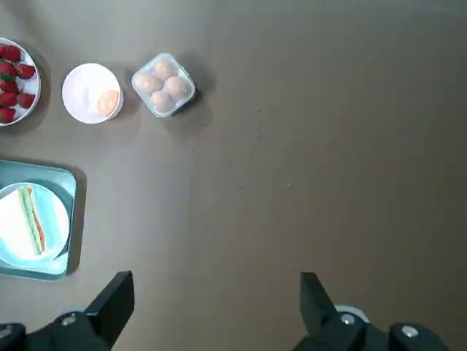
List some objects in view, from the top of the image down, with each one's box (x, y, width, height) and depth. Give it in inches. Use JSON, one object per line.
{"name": "white plate", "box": [0, 38, 41, 89], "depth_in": 23.6}
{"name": "clear plastic egg carton", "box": [131, 53, 65, 65], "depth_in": 22.0}
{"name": "egg", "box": [154, 61, 23, 19], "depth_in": 21.7}
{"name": "white bowl", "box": [62, 63, 61, 61], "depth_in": 23.2}
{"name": "red strawberry", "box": [16, 64, 20, 15], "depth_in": 23.1}
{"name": "egg", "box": [134, 74, 29, 20], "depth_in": 21.6}
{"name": "egg", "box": [165, 76, 25, 23], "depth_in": 21.8}
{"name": "egg", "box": [97, 90, 22, 26], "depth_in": 23.0}
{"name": "egg", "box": [150, 91, 24, 22], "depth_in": 21.9}
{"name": "red strawberry", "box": [0, 92, 17, 15], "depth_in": 23.0}
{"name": "red strawberry", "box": [17, 94, 19, 15], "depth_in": 23.2}
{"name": "red strawberry", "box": [0, 107, 15, 17], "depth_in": 23.3}
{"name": "blue tray", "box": [0, 159, 77, 121], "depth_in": 24.2}
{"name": "light blue plate", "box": [0, 183, 69, 85], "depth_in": 23.9}
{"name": "sandwich", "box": [0, 186, 45, 73], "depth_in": 23.0}

